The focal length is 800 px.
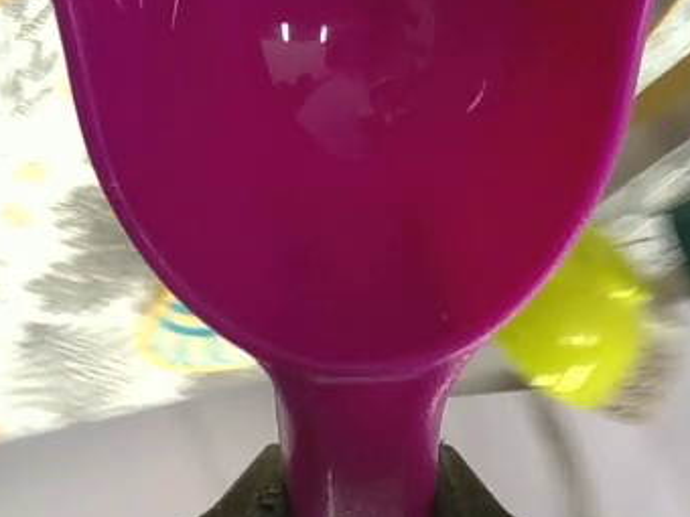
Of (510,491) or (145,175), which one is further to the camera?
(510,491)

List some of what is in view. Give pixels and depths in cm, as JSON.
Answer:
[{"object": "purple scoop", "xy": [370, 106], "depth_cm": 8.6}]

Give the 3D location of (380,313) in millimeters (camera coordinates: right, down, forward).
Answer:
(4, 6, 91)

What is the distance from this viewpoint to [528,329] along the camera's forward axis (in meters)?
0.390

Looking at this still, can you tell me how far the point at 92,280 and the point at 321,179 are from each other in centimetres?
32.8

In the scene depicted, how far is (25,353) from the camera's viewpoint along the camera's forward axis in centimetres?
43.1

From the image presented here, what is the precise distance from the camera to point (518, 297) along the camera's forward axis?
9.3 centimetres

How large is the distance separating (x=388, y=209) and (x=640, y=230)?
0.439 metres

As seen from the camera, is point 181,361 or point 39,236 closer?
point 39,236

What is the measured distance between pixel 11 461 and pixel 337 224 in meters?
0.539

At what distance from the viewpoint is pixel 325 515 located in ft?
0.354

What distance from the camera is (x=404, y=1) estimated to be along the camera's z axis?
8.2 cm

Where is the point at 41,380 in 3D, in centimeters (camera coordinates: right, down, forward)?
(-17.7, 7.1, 46.4)

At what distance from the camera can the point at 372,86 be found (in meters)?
0.085

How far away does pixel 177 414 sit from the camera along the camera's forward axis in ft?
2.007

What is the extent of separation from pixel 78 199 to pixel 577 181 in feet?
0.929

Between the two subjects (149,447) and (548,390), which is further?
(149,447)

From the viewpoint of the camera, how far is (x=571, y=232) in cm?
9.1
